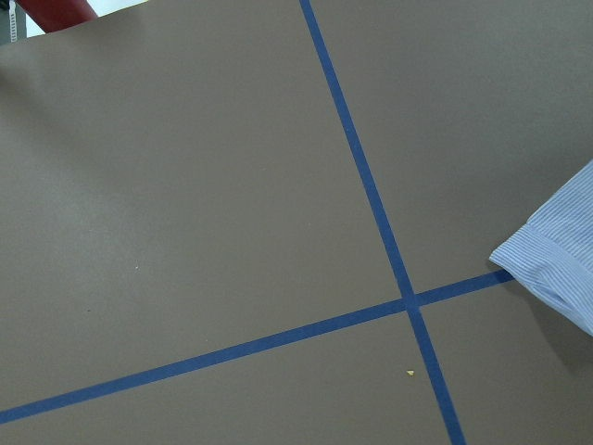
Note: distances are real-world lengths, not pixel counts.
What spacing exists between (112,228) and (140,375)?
134 mm

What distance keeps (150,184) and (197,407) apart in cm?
20.2

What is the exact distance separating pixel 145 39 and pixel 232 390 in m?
0.360

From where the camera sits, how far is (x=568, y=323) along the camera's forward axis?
0.326m

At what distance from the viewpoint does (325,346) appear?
1.127 ft

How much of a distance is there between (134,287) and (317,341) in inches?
6.53

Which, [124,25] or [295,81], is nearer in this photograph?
[295,81]

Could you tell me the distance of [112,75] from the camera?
44.4 cm

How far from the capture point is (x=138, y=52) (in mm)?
448

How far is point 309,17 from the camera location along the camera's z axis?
0.433 metres

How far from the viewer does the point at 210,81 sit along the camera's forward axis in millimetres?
427

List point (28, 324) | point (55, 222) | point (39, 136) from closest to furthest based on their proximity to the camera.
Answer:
point (28, 324) < point (55, 222) < point (39, 136)

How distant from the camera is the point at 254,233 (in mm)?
377

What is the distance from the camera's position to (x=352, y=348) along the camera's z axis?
34.0 cm

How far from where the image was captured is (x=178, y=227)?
0.388 metres

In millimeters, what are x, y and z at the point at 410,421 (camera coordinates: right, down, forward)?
(84, 146, 321)

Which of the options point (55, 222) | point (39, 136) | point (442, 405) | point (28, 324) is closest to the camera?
point (442, 405)

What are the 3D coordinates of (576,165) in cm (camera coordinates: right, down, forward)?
(23.4, -5.0, 35.8)

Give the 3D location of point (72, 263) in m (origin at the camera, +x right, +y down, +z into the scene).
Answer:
(-0.204, 0.035, 0.391)

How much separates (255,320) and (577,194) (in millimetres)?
282

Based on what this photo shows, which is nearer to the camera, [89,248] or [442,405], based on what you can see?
[442,405]

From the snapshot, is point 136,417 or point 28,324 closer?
point 136,417

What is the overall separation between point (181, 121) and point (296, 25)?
151mm
